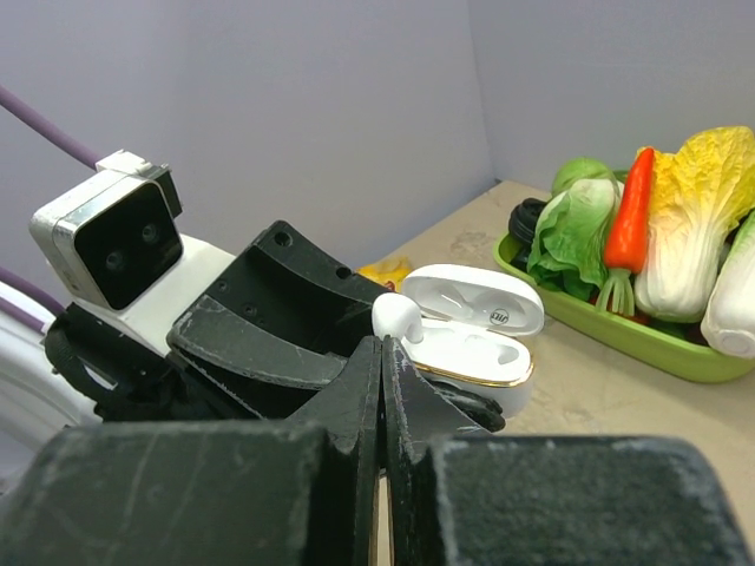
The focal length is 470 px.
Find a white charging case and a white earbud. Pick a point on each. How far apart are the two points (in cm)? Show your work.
White charging case: pixel (457, 317), depth ≈ 17.2 cm
White earbud: pixel (396, 315), depth ≈ 15.6 cm
Difference across the image ≈ 2.3 cm
Depth difference = 17.2 − 15.6 = 1.6 cm
Straight-line distance = √(difference across the image² + depth difference²) = √(2.3² + 1.6²) = 2.8 cm
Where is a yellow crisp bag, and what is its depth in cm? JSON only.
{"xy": [389, 271], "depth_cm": 78.0}
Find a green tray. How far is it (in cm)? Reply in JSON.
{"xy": [693, 362], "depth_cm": 46.6}
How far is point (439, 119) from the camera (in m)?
0.869
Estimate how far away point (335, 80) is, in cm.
73.7
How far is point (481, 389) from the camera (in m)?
0.153
